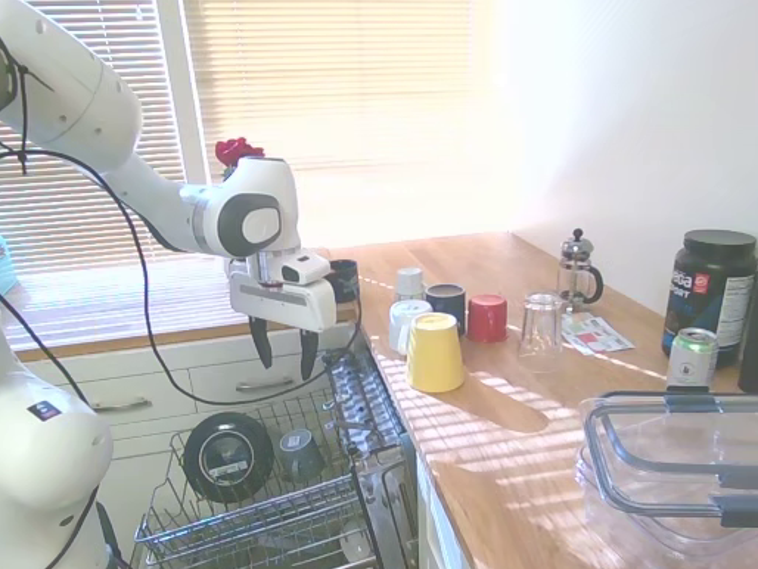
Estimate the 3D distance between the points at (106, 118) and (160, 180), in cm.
21.8
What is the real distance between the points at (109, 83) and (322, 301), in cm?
40.0
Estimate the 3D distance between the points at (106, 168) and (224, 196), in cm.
16.6
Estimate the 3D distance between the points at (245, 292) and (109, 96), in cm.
41.4
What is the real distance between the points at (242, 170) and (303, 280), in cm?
17.3
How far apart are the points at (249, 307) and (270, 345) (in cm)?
8.1
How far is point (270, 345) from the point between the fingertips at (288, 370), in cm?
5.4
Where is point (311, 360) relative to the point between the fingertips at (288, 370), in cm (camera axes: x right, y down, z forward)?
4.4, -1.9, -3.5
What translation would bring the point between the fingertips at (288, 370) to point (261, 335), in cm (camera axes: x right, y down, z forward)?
-4.3, -6.0, -1.1
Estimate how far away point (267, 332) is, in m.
0.972
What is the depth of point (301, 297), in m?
0.870
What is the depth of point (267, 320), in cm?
96.6
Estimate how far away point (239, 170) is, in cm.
79.6
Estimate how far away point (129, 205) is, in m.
0.758
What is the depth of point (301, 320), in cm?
88.4
